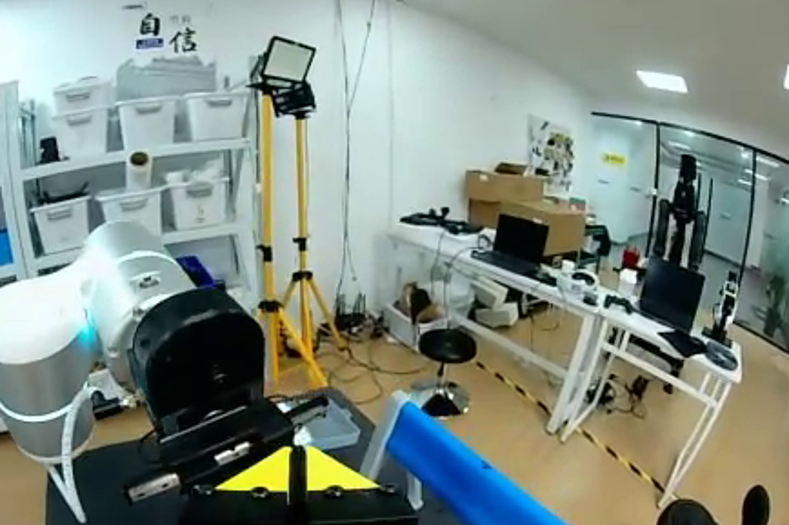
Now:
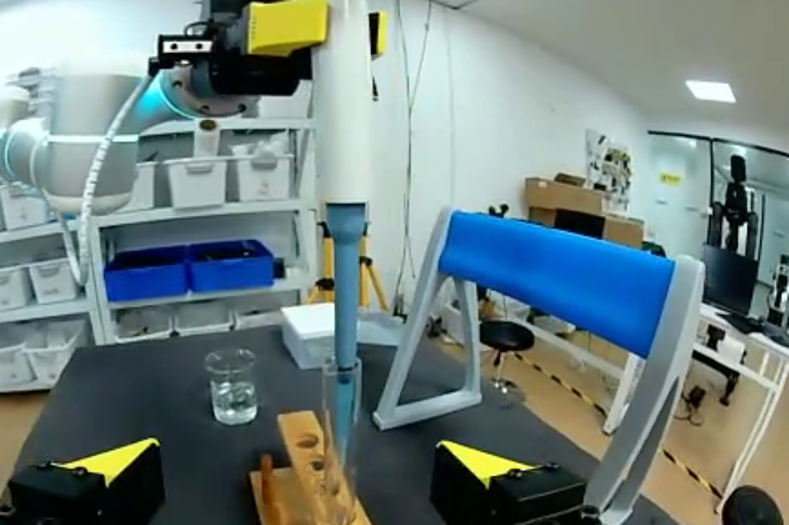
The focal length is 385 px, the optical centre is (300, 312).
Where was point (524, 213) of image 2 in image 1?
[464, 209]
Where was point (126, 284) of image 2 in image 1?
hidden
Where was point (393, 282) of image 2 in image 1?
[334, 285]
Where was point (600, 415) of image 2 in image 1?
[544, 413]
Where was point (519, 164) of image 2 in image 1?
[459, 155]
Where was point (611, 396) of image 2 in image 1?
[556, 393]
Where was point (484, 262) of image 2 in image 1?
[424, 466]
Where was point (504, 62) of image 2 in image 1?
[447, 54]
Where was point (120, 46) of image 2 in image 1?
[45, 63]
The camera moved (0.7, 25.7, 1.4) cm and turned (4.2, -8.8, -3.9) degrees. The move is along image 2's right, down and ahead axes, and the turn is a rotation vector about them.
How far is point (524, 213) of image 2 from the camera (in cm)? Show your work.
In image 1: (464, 209)
Lens distortion: too large to triangulate
Depth by eye ≈ 294.9 cm
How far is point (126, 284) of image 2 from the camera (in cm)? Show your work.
In image 1: hidden, so can't triangulate
Depth by eye ≈ 171.0 cm
